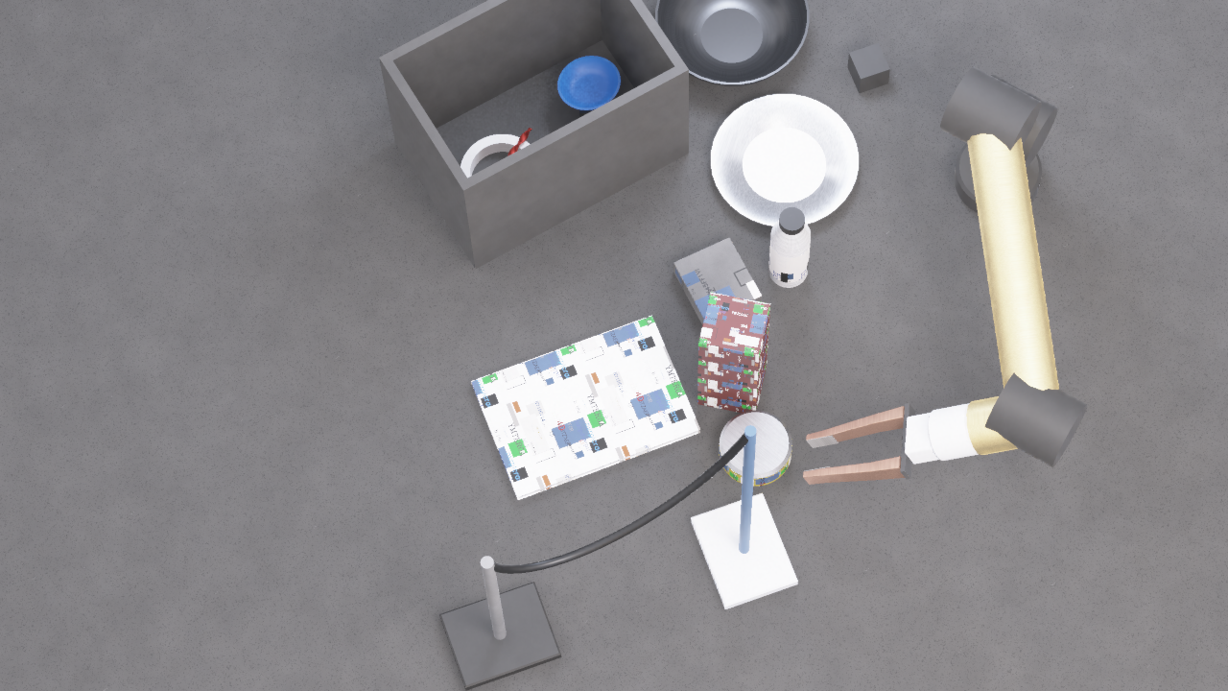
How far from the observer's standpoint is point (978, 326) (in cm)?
372.8

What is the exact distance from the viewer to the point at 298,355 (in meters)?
3.732

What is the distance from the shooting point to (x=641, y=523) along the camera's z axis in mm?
3395

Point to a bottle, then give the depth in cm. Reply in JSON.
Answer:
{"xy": [790, 249], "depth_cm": 365.5}

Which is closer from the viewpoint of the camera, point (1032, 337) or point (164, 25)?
point (1032, 337)

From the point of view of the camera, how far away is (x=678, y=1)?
3.879 meters

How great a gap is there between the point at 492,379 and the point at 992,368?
0.593 metres

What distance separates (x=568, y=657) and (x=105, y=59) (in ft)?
3.184

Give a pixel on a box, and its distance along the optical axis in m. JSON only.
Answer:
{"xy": [715, 275], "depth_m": 3.731}

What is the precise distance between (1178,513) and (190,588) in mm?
1150

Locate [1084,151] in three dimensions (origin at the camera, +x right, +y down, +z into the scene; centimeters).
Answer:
(57.4, -23.7, 381.5)

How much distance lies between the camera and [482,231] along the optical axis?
369.0 centimetres

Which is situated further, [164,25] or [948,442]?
[164,25]

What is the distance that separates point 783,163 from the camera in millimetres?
3812

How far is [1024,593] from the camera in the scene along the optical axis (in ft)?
11.808

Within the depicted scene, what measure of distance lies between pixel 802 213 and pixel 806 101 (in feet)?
0.813

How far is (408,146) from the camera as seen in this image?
376.6 cm

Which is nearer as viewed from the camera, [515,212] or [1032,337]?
[1032,337]

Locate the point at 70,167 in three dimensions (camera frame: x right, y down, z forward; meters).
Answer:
(-0.666, -0.218, 3.834)
